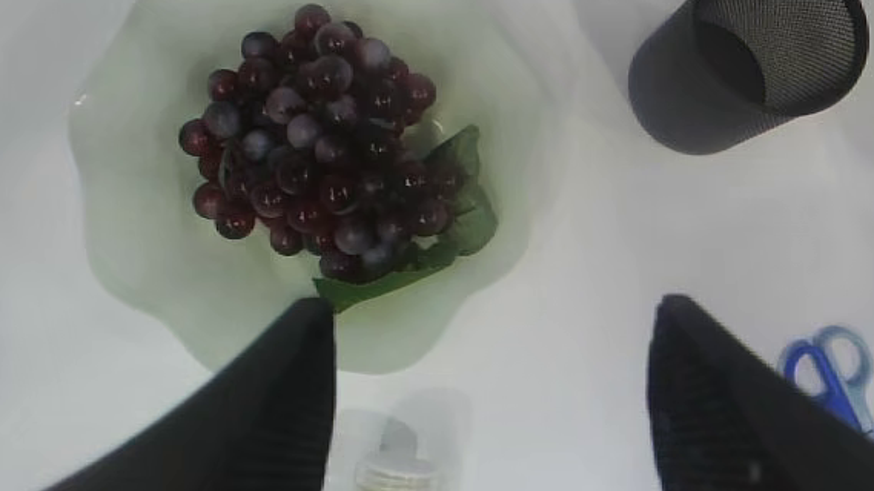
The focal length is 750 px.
Operator: From the camera's view, which way should the bottle seen at <395, 488> be slid if it is meant to get closer to the grape seen at <258, 43> sideways: right or left?
Robot: Left
Operator: Told to pick the object farther left in the photo, which should the robot choose: the grape seen at <258, 43> or the bottle seen at <395, 488>?
Robot: The grape
Operator: Treated as a south-up map, would the bottle seen at <395, 488> lie to the north of the grape seen at <258, 43>?
Robot: Yes
